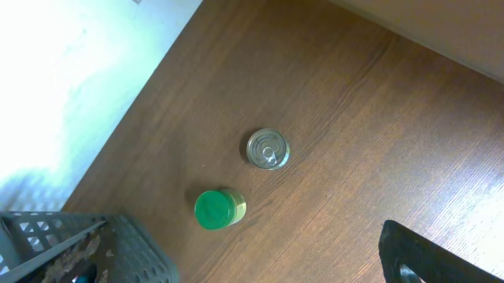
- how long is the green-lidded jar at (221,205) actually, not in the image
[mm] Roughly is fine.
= 95
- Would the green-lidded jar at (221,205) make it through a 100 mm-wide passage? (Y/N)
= Y
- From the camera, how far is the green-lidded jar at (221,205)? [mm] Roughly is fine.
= 422
